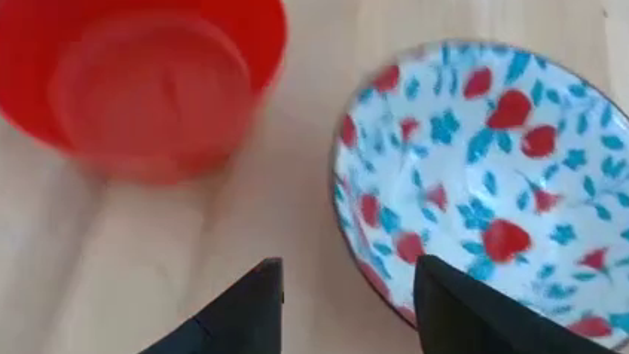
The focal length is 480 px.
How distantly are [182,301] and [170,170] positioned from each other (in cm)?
5.4

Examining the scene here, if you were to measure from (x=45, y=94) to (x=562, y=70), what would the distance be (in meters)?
0.209

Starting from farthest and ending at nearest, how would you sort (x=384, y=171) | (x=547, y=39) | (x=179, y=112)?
1. (x=547, y=39)
2. (x=179, y=112)
3. (x=384, y=171)

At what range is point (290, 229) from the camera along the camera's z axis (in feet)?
0.674

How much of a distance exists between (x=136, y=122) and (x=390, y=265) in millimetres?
130

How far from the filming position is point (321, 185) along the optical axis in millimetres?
217

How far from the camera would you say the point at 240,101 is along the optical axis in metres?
0.228

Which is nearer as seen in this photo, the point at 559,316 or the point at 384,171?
the point at 559,316

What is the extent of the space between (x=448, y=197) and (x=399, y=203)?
0.92 inches

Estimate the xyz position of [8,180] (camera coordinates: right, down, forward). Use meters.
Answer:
(-0.132, 0.002, 0.201)

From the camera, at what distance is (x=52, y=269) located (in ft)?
0.612

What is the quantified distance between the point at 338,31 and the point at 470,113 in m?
0.091

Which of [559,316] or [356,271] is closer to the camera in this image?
[559,316]

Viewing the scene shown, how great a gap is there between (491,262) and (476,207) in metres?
0.024

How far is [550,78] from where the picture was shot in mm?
189

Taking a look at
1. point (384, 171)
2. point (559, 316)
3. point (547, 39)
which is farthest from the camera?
point (547, 39)

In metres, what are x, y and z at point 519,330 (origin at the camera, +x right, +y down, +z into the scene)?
(0.030, 0.023, 0.070)

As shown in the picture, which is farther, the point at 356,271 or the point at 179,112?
the point at 179,112

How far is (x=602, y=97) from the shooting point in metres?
0.184

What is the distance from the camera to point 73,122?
0.212 metres

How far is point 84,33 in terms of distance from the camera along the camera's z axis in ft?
0.723

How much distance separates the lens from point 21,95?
0.184 meters

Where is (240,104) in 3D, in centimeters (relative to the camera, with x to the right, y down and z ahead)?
(-3.5, -3.4, 22.8)
